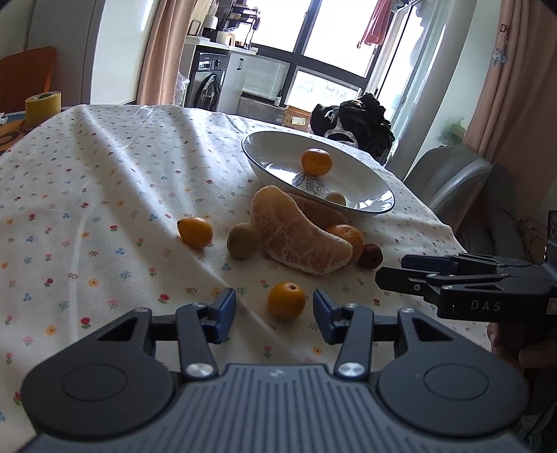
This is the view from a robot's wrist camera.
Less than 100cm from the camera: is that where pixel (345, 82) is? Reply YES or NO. NO
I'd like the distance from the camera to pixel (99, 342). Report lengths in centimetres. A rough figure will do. 6cm
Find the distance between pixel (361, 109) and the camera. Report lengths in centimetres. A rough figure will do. 116cm
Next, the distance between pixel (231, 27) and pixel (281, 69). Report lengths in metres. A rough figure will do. 0.75m
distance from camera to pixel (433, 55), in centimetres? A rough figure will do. 105cm
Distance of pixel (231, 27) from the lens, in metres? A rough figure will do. 2.09m
